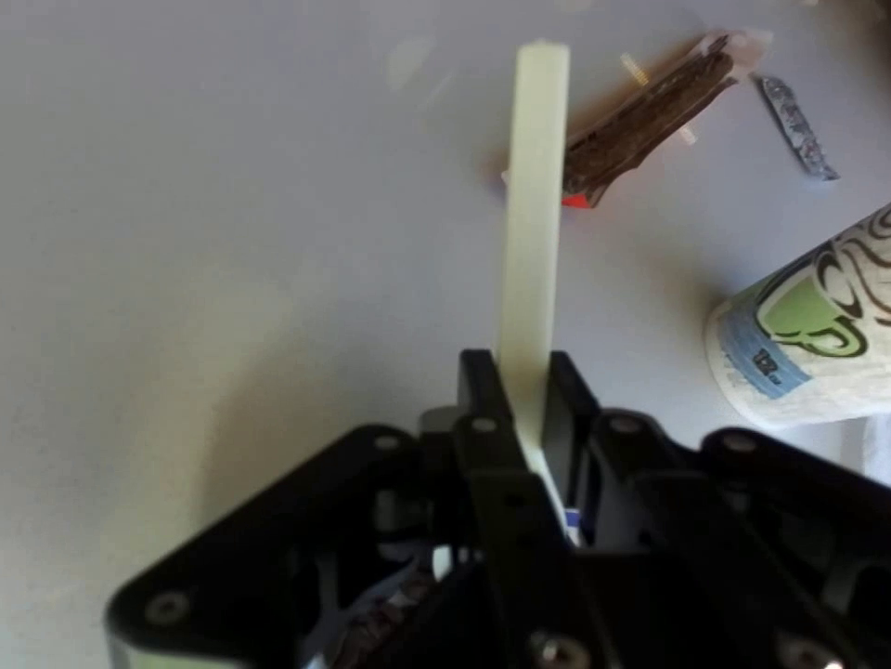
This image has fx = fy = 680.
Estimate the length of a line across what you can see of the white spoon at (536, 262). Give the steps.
Actual span ≈ 1.3 cm
Endpoints: (503, 261), (557, 264)
Span in the image = √((557 − 503)² + (264 − 261)²) = 54 px
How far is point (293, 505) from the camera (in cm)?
10.2
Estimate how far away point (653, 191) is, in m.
0.31
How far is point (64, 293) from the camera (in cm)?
17.1
